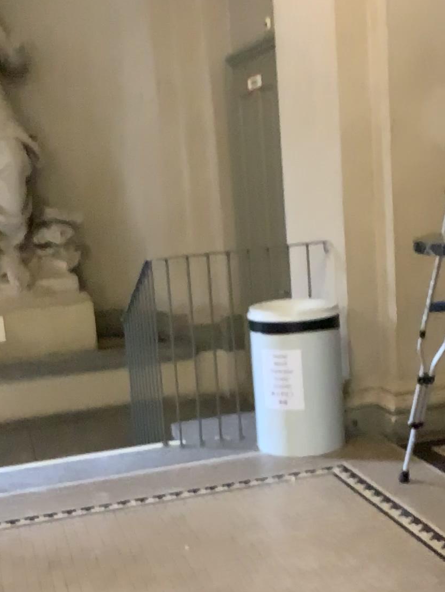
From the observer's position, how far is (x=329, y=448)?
4.20m

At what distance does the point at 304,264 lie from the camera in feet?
14.8

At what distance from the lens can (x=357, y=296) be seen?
4398mm

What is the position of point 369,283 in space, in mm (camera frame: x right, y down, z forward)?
(737, -59, 4355)

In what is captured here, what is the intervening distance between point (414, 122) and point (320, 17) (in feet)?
2.25

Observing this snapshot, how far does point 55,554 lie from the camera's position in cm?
324

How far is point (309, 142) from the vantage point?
4.48 m

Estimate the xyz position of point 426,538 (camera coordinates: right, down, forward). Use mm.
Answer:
(743, 883, 3130)

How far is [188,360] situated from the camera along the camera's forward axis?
4.53 metres

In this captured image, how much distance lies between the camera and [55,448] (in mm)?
4791

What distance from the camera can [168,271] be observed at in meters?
4.43

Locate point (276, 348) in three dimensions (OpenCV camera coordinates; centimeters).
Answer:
(26, 25, 413)

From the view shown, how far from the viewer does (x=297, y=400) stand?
163 inches

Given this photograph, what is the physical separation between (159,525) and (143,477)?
1.77 ft
